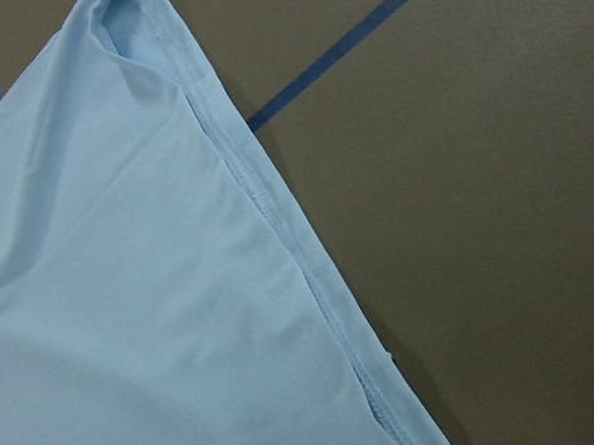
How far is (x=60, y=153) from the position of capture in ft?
1.50

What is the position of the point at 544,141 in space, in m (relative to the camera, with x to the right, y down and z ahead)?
(0.108, -0.036, 0.267)

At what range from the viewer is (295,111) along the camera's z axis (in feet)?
1.15

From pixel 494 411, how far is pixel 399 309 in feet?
0.20

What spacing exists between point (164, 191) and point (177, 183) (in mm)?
12

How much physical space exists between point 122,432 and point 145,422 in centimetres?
1.9

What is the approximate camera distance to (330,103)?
1.106 feet

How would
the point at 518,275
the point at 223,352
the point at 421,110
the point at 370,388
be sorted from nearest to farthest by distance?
the point at 518,275, the point at 370,388, the point at 421,110, the point at 223,352

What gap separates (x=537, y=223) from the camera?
0.26 m

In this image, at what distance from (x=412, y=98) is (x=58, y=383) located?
0.910 ft

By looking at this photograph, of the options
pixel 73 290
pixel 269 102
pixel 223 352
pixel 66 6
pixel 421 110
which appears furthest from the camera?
pixel 66 6

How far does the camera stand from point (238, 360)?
328 mm

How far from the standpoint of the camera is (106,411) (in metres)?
0.37

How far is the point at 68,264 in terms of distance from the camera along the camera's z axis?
424mm

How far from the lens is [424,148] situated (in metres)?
0.30

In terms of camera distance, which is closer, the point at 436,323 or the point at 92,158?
the point at 436,323

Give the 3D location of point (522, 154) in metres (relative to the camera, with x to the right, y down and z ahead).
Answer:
(0.100, -0.030, 0.271)

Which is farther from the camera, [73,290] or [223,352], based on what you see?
[73,290]

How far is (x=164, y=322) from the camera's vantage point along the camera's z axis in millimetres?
363

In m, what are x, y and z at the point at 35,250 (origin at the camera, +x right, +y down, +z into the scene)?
(-0.179, 0.020, 0.446)

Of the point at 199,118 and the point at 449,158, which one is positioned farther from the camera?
the point at 199,118

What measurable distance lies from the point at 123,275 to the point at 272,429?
144mm

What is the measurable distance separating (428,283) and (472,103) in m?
0.09
